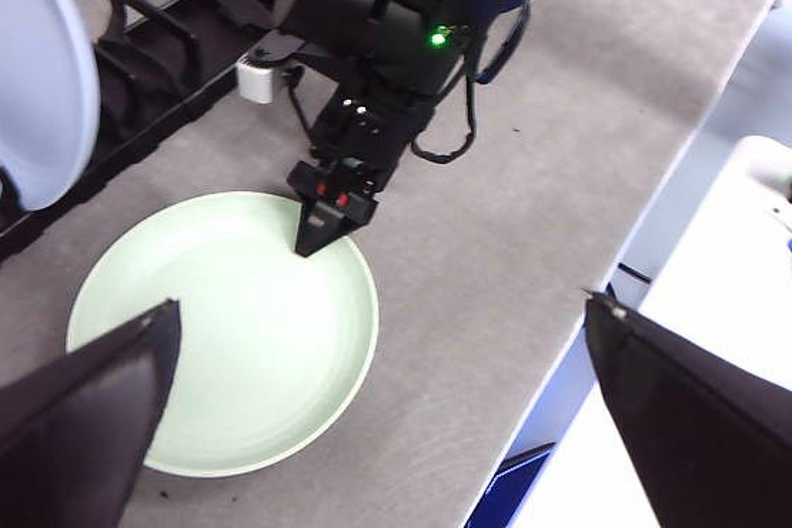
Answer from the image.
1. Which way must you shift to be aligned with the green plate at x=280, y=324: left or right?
Left!
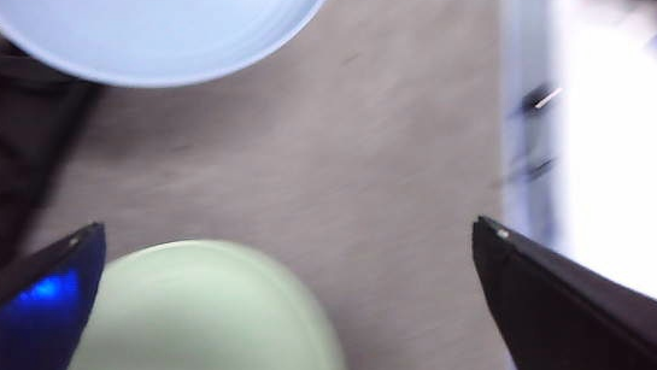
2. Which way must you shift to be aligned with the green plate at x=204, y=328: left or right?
Left!
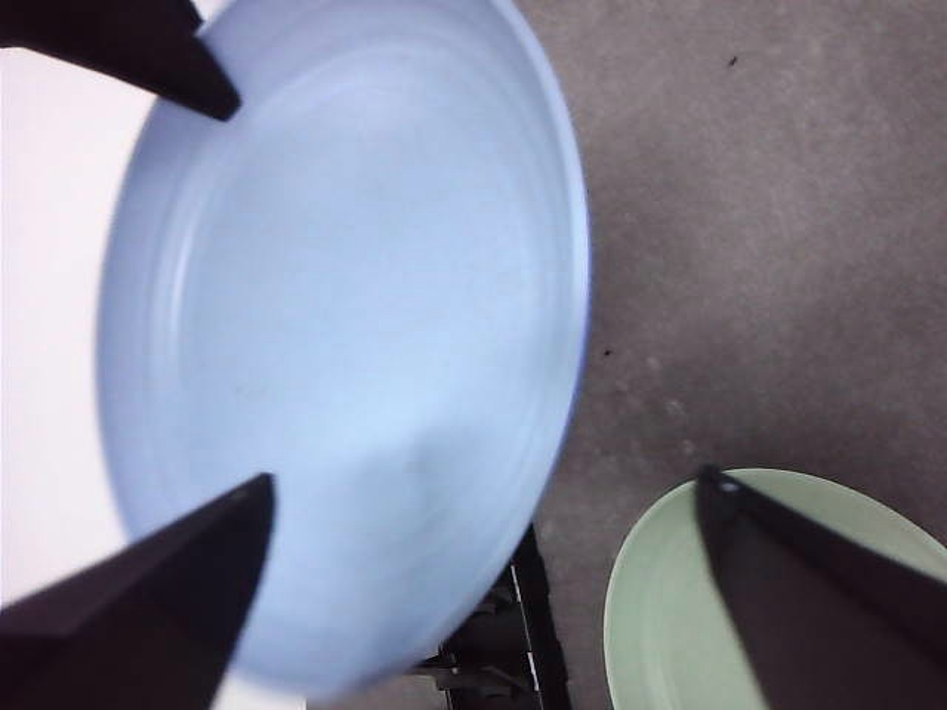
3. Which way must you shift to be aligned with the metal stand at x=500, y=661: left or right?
Right!
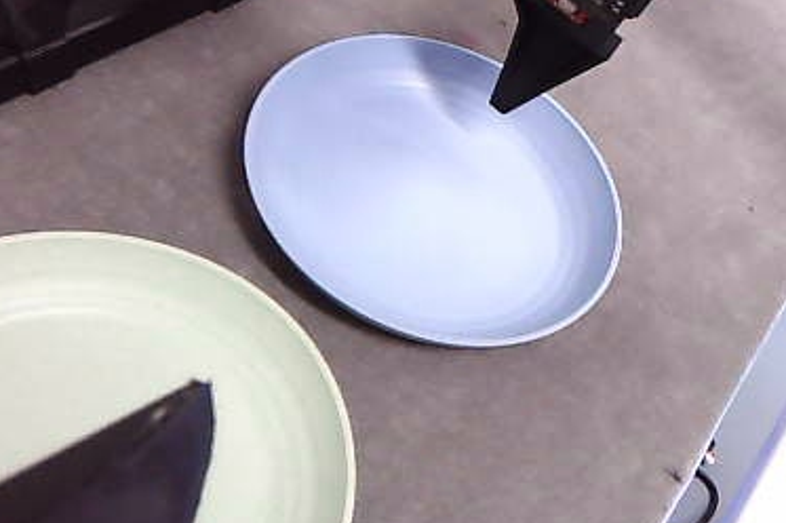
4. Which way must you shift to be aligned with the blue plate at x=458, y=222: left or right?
Left!
